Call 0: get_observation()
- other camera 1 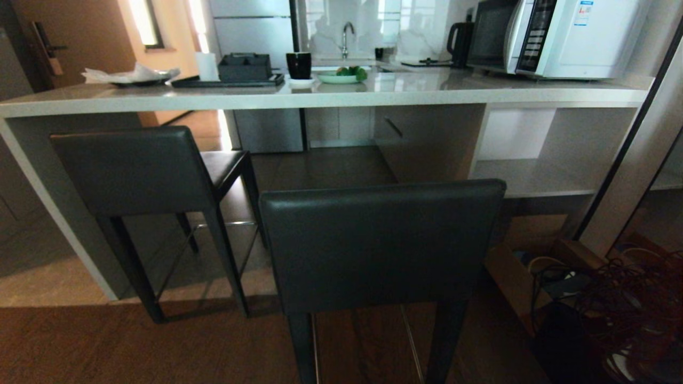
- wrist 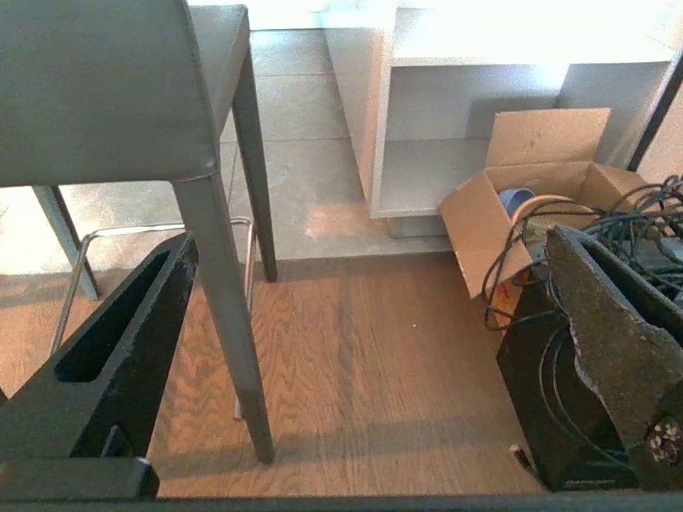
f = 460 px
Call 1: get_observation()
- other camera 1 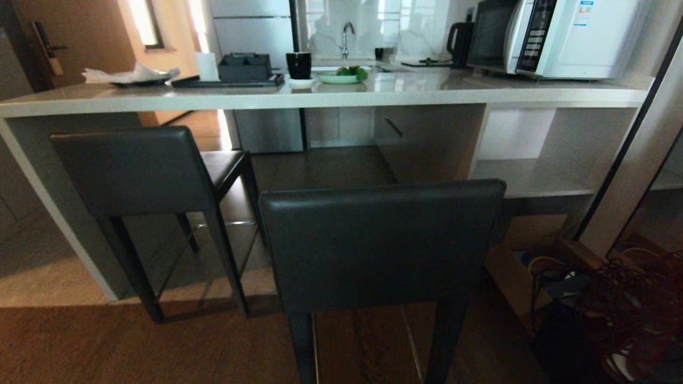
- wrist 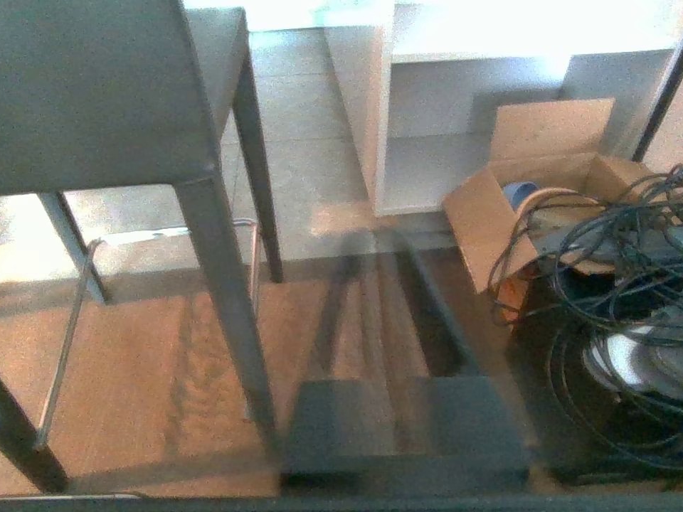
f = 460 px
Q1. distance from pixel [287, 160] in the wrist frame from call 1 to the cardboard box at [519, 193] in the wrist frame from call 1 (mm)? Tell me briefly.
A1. Estimated: 696 mm.

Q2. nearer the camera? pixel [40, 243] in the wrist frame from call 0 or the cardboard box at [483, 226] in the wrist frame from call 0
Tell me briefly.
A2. That would be the cardboard box at [483, 226] in the wrist frame from call 0.

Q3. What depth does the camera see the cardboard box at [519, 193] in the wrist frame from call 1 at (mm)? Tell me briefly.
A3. Roughly 893 mm from the viewpoint.

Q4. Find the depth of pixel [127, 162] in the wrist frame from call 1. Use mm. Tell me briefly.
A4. Pixel [127, 162] in the wrist frame from call 1 sits about 357 mm away.

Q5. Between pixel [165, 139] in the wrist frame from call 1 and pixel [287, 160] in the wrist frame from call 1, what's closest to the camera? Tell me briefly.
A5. Pixel [165, 139] in the wrist frame from call 1, I think.

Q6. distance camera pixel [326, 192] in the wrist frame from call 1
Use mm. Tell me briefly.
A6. Looks like 1220 mm.

